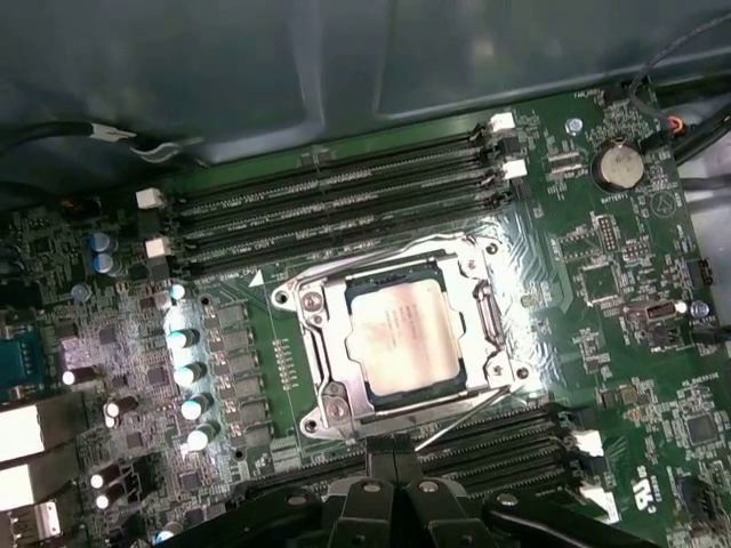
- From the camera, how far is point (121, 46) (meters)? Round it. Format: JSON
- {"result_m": 0.11}
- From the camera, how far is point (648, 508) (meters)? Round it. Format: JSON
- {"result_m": 0.20}
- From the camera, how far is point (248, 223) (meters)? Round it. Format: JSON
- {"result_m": 0.19}
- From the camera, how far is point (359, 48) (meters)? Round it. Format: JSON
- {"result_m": 0.14}
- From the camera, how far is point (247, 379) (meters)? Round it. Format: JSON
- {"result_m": 0.18}
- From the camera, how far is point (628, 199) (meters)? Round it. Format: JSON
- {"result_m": 0.21}
